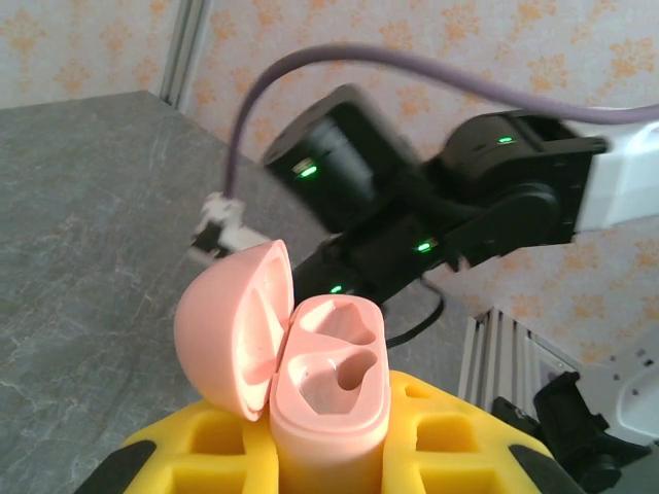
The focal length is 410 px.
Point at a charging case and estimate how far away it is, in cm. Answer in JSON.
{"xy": [330, 385], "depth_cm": 7.8}
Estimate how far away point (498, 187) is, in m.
0.208
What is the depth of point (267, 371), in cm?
7.4
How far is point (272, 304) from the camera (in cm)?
8.4
